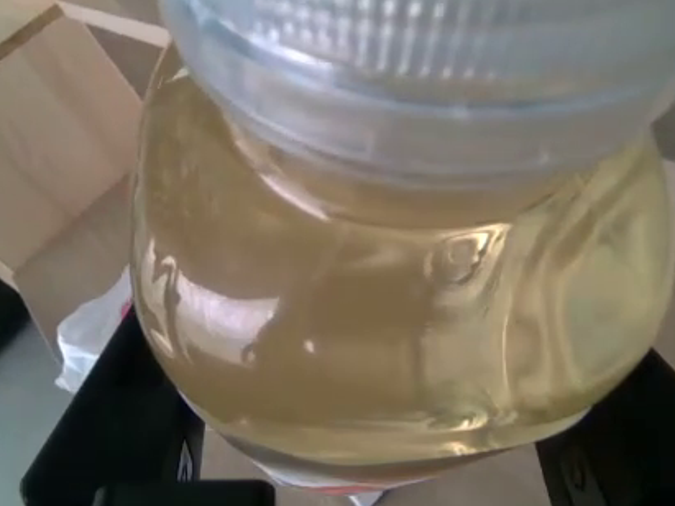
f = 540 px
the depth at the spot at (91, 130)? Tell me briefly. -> Looks like 798 mm.
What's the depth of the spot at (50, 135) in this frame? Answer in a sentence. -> The spot at (50, 135) sits about 764 mm away.
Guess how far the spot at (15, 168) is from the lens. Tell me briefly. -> Roughly 750 mm from the viewpoint.
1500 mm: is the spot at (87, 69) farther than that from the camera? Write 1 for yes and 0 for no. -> 0
